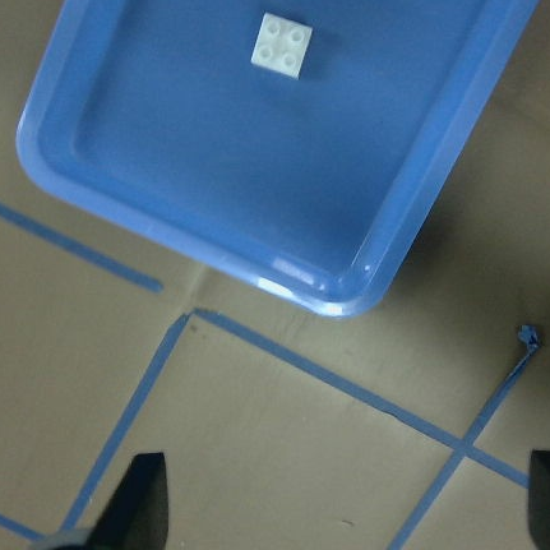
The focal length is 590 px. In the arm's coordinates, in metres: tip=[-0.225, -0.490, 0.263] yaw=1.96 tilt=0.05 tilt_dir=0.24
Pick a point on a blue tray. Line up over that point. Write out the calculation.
Blue tray: pixel (299, 185)
Where the gripper would land: (326, 264)
Gap right in the picture ≈ -0.019 m
Gap up in the picture ≈ 0.057 m
Picture right, in the arm's axes = (cos(yaw), sin(yaw)) = (cos(1.96), sin(1.96)) = (-0.379, 0.925)
Picture up, in the arm's axes = (-sin(yaw), cos(yaw)) = (-0.925, -0.379)
Move = gap right × picture right + gap up × picture up = -0.019 × (-0.379, 0.925) + 0.057 × (-0.925, -0.379) = (-0.046, -0.039) m
Target = tip + move = (-0.225, -0.490) + (-0.046, -0.039) = (-0.271, -0.529) m
Distance to move = √((-0.046)² + (-0.039)²) = 0.060 m
Already lined up (within 0.02 m)? 0.060 ≥ 0.02, so no
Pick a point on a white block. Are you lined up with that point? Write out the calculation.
White block: pixel (282, 40)
Where the gripper would land: (326, 264)
Gap right in the picture ≈ -0.026 m
Gap up in the picture ≈ 0.152 m
Picture right, in the arm's axes = (cos(yaw), sin(yaw)) = (cos(1.96), sin(1.96)) = (-0.379, 0.925)
Picture up, in the arm's axes = (-sin(yaw), cos(yaw)) = (-0.925, -0.379)
Move = gap right × picture right + gap up × picture up = -0.026 × (-0.379, 0.925) + 0.152 × (-0.925, -0.379) = (-0.131, -0.082) m
Target = tip + move = (-0.225, -0.490) + (-0.131, -0.082) = (-0.356, -0.572) m
Distance to move = √((-0.131)² + (-0.082)²) = 0.155 m
Lined up (within 0.02 m)? 0.155 ≥ 0.02, so no
